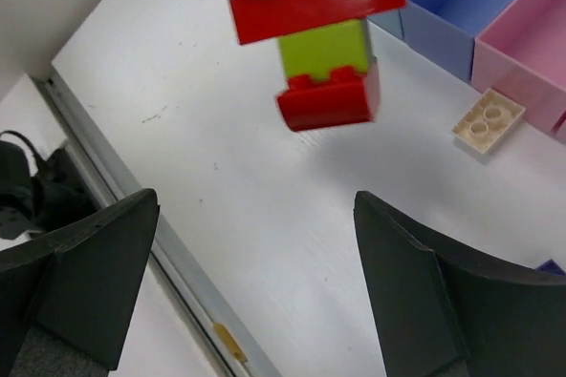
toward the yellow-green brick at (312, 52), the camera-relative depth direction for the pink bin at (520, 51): closer
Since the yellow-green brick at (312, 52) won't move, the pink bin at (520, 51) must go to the left in the image to meet it.
